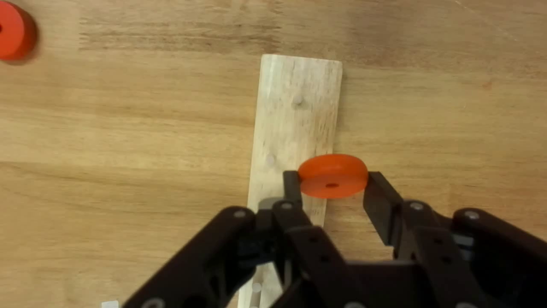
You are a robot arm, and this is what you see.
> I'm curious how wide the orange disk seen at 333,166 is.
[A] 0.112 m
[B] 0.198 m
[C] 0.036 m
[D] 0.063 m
[C]
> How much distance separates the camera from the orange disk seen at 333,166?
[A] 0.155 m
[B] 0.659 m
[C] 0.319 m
[A]
